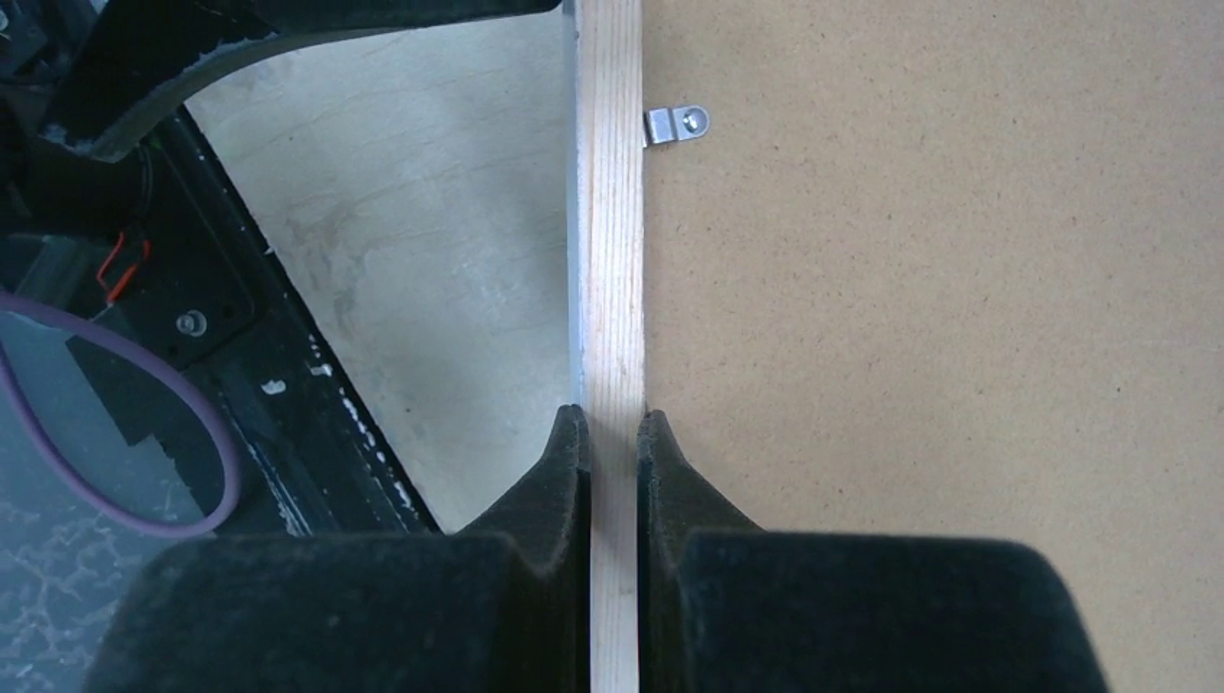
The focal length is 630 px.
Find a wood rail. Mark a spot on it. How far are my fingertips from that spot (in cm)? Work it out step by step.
Where the fingertips would meet: pixel (617, 421), depth ≈ 15.0 cm
Wood rail: pixel (611, 260), depth ≈ 13.2 cm
Ahead = object depth − fingertip depth = 13.2 − 15.0 = -1.8 cm
Right of the fingertips ≈ -0.1 cm
Down from the fingertips ≈ -3.5 cm
Total distance = √(ahead² + right² + down²) = √((-1.8)² + (-0.1)² + (-3.5)²) = 3.9 cm
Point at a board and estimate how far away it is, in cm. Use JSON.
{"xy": [938, 361], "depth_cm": 18.8}
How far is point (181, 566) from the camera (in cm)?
3.3
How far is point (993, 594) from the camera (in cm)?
3.2
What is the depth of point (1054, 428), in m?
0.20
